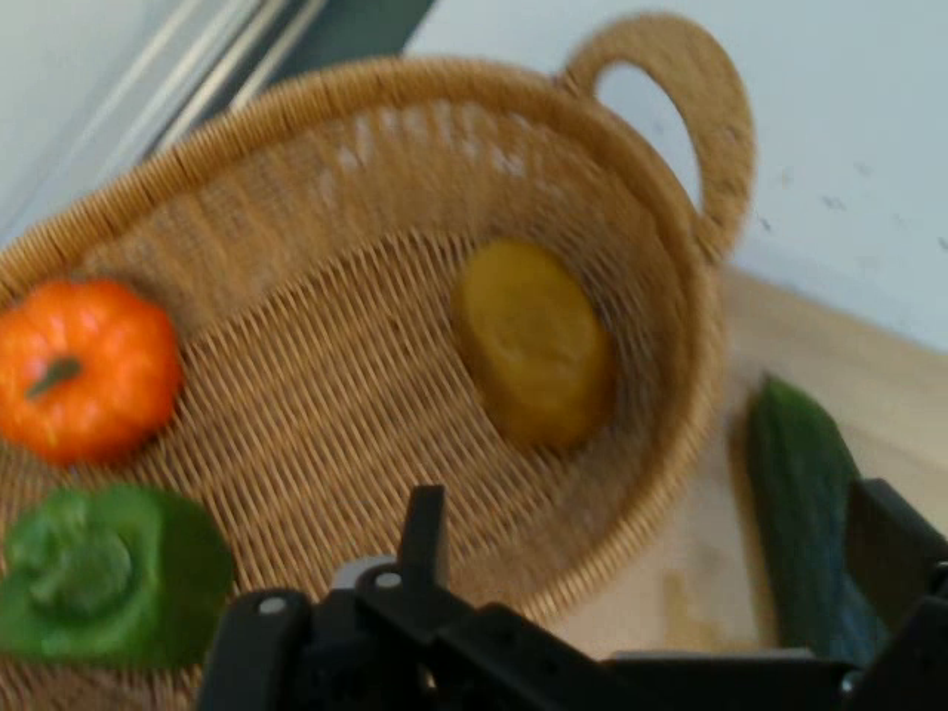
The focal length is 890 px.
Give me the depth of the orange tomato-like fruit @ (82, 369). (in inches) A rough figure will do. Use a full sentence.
The orange tomato-like fruit @ (82, 369) appears at a camera distance of 15 inches.
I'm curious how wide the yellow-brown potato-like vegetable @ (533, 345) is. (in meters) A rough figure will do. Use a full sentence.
Side to side, the width of the yellow-brown potato-like vegetable @ (533, 345) is about 0.06 meters.
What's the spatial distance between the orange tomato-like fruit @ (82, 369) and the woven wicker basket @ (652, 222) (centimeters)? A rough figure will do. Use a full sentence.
In the real scene, the orange tomato-like fruit @ (82, 369) and the woven wicker basket @ (652, 222) are separated by 24 centimeters, point to point.
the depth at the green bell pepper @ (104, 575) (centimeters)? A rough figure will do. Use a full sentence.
Measured from the camera, the green bell pepper @ (104, 575) is 32 centimeters away.
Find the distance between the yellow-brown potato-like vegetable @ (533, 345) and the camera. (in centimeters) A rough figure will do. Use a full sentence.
The yellow-brown potato-like vegetable @ (533, 345) is at a depth of 36 centimeters.
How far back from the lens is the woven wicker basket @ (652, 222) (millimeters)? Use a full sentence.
The range from the camera to the woven wicker basket @ (652, 222) is 353 millimeters.
